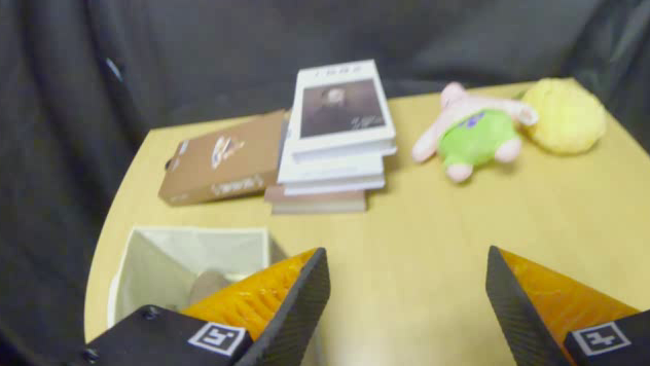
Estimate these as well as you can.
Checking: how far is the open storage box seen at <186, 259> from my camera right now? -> 43.9 cm
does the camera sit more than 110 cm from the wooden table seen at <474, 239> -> no
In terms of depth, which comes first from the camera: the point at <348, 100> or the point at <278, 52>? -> the point at <348, 100>
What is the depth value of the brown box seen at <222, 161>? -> 61.6 cm
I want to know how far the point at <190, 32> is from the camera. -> 80.0 cm
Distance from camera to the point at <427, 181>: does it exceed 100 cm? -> no
